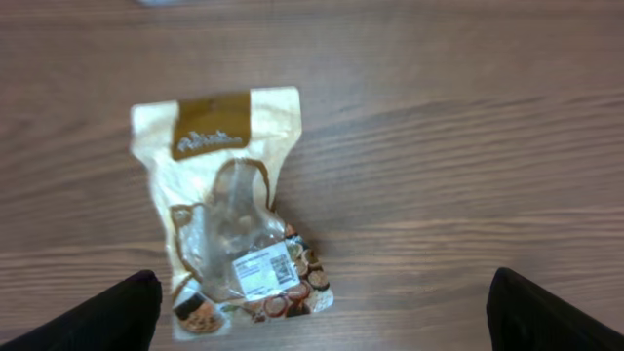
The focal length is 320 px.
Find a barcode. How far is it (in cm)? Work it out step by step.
Pixel: (278, 261)
Opposite edges: (277, 257), (287, 280)
Apparent size = √((287 - 277)² + (280 - 257)²) = 25 px
Real size ≈ 2.2 cm
Depth = focal length · real size / apparent size = 320 · 2.2 / 25 = 28.2 cm
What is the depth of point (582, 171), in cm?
32.9
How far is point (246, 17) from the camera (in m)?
0.29
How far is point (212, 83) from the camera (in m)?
0.30
